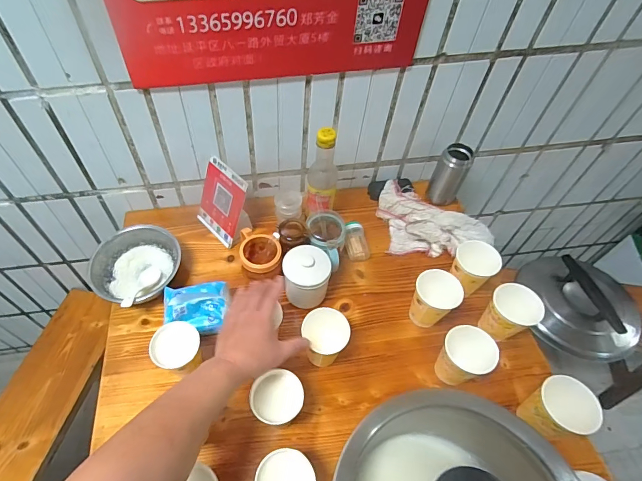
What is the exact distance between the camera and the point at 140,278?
74.4 centimetres

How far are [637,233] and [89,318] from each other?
174.0cm

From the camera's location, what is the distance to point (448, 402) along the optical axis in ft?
1.682

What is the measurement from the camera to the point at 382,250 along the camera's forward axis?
2.747ft

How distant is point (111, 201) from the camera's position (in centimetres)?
84.0

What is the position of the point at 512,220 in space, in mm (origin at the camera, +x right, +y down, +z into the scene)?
(567, -60, 1208)

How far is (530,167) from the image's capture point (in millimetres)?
1024

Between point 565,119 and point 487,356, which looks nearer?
point 487,356

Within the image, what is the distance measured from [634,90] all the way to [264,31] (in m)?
0.815

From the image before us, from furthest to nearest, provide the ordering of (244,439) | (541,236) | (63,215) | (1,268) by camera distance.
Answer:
(541,236)
(1,268)
(63,215)
(244,439)

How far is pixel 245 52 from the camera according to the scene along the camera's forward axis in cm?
63.1

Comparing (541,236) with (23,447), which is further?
(541,236)

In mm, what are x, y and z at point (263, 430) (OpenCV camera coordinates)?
(-97, 311, 614)

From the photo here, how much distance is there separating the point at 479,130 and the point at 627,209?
0.734 metres

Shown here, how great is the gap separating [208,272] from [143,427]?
0.463 metres

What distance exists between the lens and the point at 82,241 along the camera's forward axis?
919 millimetres

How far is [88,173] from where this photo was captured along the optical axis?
755 millimetres

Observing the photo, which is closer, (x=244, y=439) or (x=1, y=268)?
(x=244, y=439)

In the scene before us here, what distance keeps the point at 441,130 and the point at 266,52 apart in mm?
426

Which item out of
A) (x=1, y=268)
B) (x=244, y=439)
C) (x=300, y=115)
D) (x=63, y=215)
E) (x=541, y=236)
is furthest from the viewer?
(x=541, y=236)

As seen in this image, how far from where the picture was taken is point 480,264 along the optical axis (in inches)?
28.52

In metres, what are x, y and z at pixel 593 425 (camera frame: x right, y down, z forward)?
(0.371, 0.255, 0.567)

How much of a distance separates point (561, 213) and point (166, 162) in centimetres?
114.9
